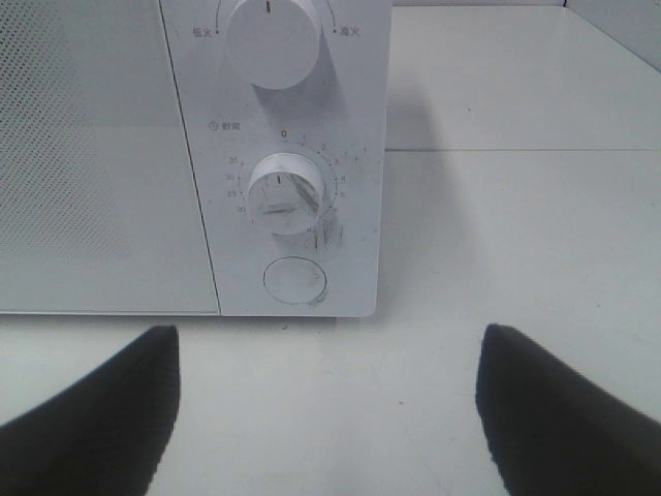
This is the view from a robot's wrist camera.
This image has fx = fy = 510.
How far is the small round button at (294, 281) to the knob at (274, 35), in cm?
14.0 cm

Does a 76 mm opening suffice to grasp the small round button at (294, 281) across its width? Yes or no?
yes

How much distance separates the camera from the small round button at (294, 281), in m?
0.292 m

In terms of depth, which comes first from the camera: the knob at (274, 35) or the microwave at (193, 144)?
the knob

